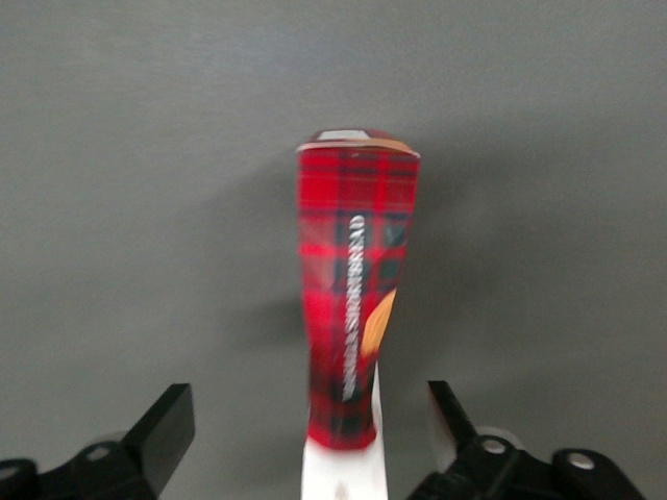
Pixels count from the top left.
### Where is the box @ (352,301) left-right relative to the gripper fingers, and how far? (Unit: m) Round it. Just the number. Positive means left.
-0.02

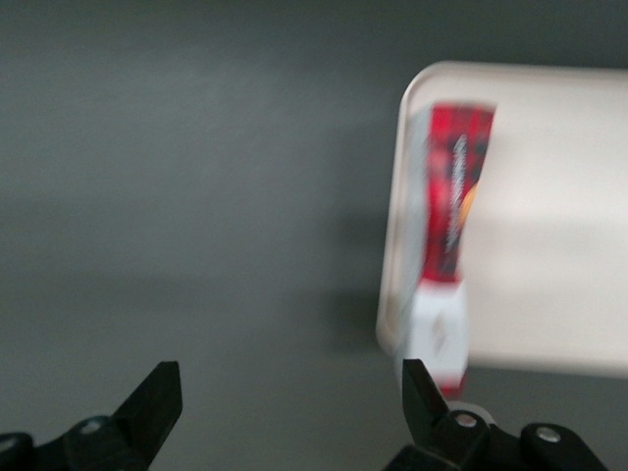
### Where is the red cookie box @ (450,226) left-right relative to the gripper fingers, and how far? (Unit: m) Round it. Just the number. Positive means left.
-0.11

